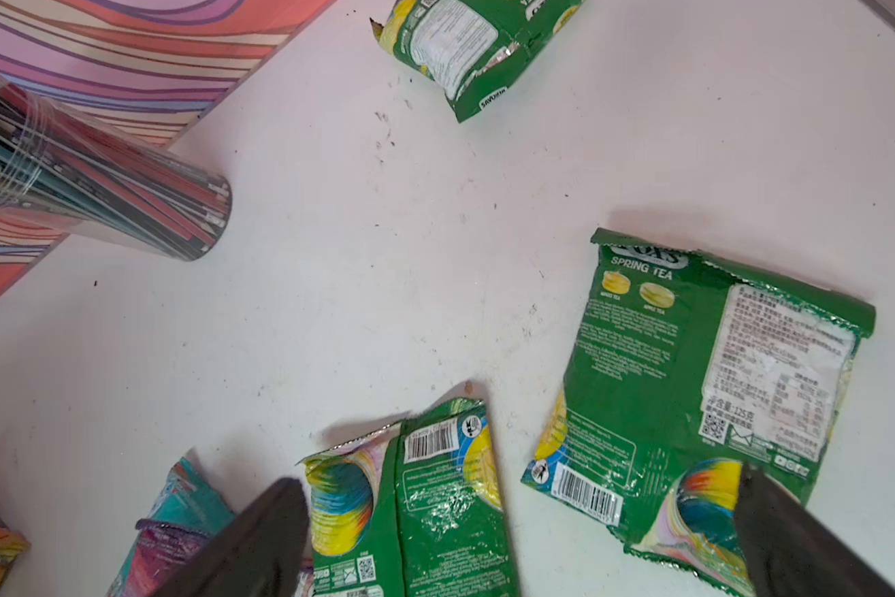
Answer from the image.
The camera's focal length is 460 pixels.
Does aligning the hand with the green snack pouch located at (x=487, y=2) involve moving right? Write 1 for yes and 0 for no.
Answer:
0
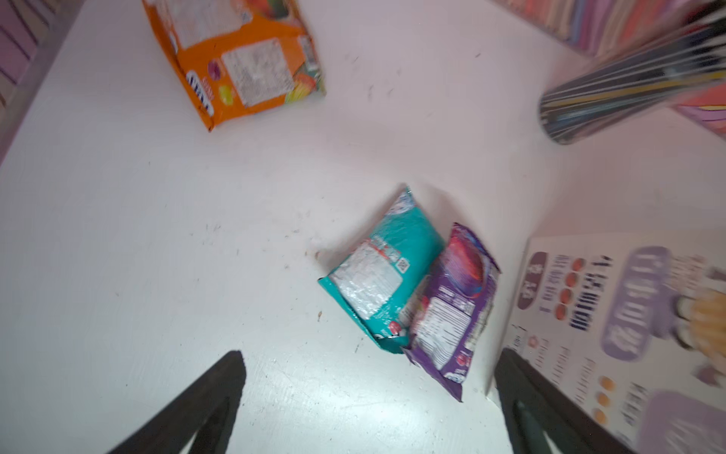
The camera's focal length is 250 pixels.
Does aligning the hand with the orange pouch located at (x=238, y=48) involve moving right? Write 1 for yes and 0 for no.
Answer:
0
